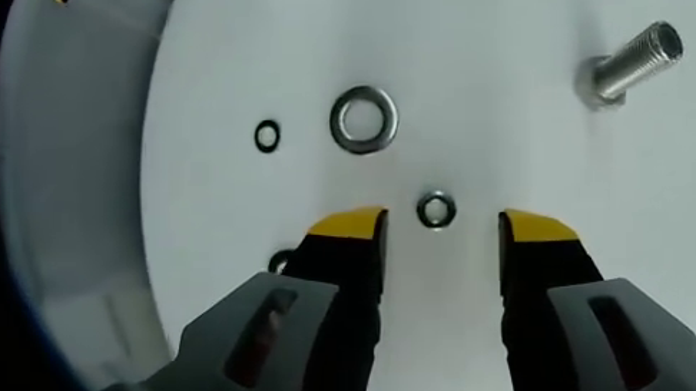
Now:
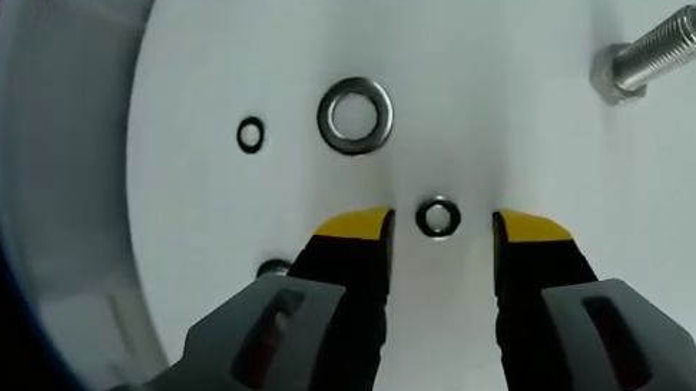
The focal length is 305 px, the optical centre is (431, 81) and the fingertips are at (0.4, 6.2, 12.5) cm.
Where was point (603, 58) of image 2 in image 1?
[586, 68]
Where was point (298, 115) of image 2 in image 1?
[312, 118]
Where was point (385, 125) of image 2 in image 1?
[391, 128]
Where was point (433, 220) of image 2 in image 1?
[432, 212]
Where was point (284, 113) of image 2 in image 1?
[298, 117]
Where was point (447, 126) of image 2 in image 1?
[445, 129]
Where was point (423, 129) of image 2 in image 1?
[423, 132]
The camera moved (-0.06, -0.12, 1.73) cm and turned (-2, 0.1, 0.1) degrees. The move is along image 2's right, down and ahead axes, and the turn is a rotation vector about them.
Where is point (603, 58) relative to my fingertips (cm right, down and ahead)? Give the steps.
Same point in image 1: (586, 68)
Lens distortion: too large to triangulate
Depth by eye ≈ 13.2 cm
Right of the camera ≈ 8.4 cm
Down from the camera ≈ -1.1 cm
From the fingertips = (right, down, depth) - fingertips = (8.4, -1.1, 13.2) - (0.4, 6.2, 12.5) = (8.0, -7.3, 0.7) cm
Between the fingers? no
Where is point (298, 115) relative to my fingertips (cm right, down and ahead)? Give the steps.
Same point in image 1: (312, 118)
Lens distortion: too large to triangulate
Depth by eye ≈ 13.2 cm
Right of the camera ≈ -6.2 cm
Down from the camera ≈ 1.6 cm
From the fingertips = (right, down, depth) - fingertips = (-6.2, 1.6, 13.2) - (0.4, 6.2, 12.5) = (-6.6, -4.6, 0.7) cm
Between the fingers? no
